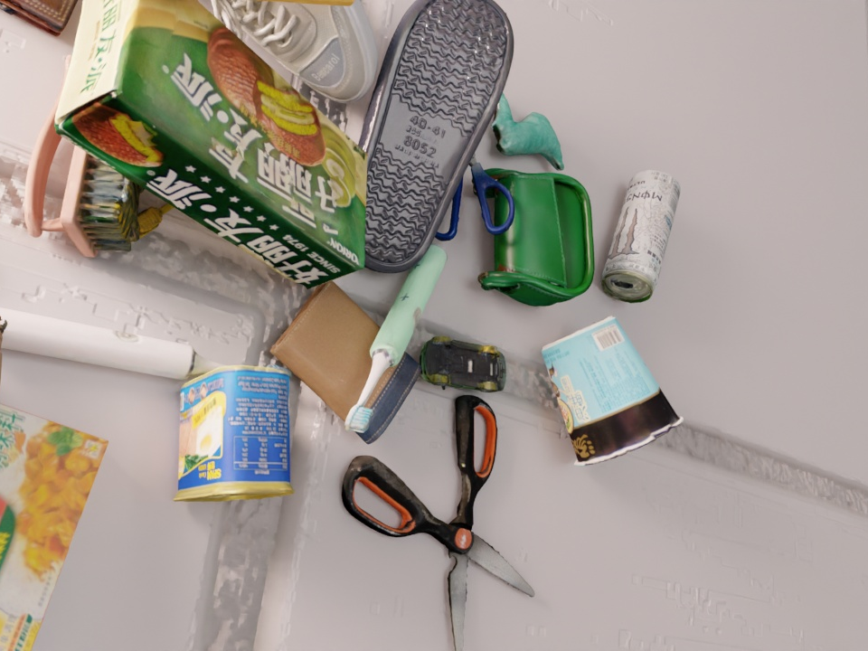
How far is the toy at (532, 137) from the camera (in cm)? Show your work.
Opposite edges: (492, 126), (560, 145)
Real size across the view: about 7.3 cm
Apparent size = sqrt((560 - 492)^2 + (145 - 126)^2) = 71 px
Focal length: about 830 px
Depth = focal length * real size / apparent size = 830 * 7.3 / 71 = 85.3 cm
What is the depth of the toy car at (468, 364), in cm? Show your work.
Opposite edges: (419, 359), (506, 368)
Real size across the view: about 7.8 cm
Apparent size = sqrt((506 - 419)^2 + (368 - 359)^2) = 87 px
Depth = focal length * real size / apparent size = 830 * 7.8 / 87 = 74.4 cm
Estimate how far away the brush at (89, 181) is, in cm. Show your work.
Opposite edges: (55, 106), (128, 249)
Real size across the view: about 11.2 cm
Apparent size = sqrt((128 - 55)^2 + (249 - 106)^2) = 161 px
Depth = focal length * real size / apparent size = 830 * 11.2 / 161 = 57.7 cm
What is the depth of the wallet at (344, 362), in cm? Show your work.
Opposite edges: (297, 314), (399, 410)
Real size across the view: about 11.5 cm
Apparent size = sqrt((399 - 297)^2 + (410 - 314)^2) = 140 px
Depth = focal length * real size / apparent size = 830 * 11.5 / 140 = 68.2 cm
